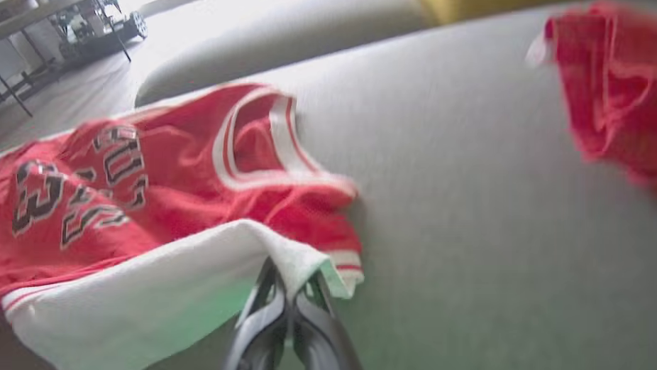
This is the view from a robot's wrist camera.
Operator: Tell me which of the surface at (449, 54) and the sleeve at (150, 301) is more distant from the lens.
Robot: the surface at (449, 54)
Operator: What's the distance from my viewpoint to the surface at (145, 325)?
Robot: around 116 millimetres
Operator: How much extra distance from the camera does the surface at (103, 1) have compared with the surface at (221, 193)?
Robot: around 2168 millimetres
Operator: Under 400 millimetres from the camera, the surface at (179, 93)?
Robot: no
Operator: For this image, determine the depth of the surface at (557, 159).
Robot: around 210 millimetres
Operator: Camera distance of the surface at (560, 133)?
Robot: around 225 millimetres
Operator: Roughly how far is the sleeve at (150, 301) from the surface at (145, 325) in the actual scene?
Robot: around 11 millimetres
Operator: I'd like to know the distance between the surface at (560, 133) and the surface at (221, 193).
Robot: around 211 millimetres
